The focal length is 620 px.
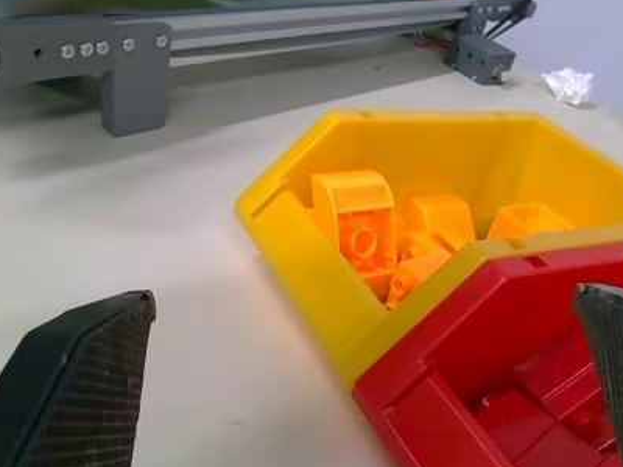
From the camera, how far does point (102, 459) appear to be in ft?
0.24

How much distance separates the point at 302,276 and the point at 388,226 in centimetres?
4.8

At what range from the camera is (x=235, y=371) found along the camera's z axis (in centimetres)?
23.3

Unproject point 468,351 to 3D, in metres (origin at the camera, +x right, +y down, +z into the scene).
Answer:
(0.049, 0.037, 0.190)

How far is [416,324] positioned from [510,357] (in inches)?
1.62

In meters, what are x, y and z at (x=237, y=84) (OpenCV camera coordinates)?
(-0.056, -0.113, 0.476)

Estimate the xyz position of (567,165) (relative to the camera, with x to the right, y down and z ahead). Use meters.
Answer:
(0.136, -0.036, 0.331)

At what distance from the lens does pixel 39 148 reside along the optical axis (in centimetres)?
34.2

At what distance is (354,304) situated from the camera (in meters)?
0.22

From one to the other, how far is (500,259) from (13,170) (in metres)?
0.25

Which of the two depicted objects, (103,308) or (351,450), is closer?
(103,308)

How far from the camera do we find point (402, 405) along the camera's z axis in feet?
0.61

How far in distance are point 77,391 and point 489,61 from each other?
0.64 meters

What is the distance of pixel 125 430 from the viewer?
8.4 cm

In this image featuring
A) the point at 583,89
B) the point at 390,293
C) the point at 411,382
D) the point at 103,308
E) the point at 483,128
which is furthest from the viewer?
the point at 583,89

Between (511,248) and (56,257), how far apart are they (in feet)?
0.62

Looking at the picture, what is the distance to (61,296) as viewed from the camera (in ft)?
0.81

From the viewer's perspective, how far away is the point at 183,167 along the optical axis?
1.171ft

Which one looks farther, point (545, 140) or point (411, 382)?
point (545, 140)

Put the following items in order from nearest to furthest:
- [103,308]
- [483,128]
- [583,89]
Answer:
[103,308] < [483,128] < [583,89]

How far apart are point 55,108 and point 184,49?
8.8cm

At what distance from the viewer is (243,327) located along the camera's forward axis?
256 millimetres

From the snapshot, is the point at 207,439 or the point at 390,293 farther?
the point at 390,293
